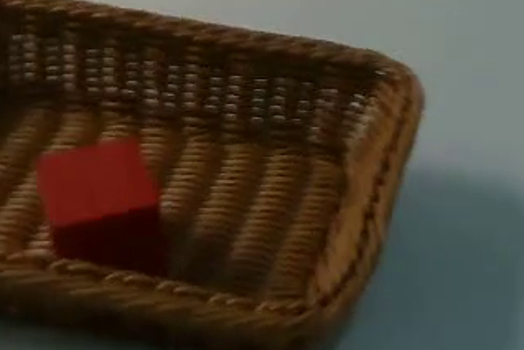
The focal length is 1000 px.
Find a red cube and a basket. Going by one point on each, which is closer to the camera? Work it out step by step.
Red cube: at (98, 189), depth ~ 47.6 cm
Basket: at (277, 139), depth ~ 57.9 cm
Compare the depths: 47.6 < 57.9
Closer to the camera: red cube
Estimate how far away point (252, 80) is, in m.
0.564
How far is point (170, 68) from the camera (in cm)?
57.0
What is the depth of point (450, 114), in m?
0.617
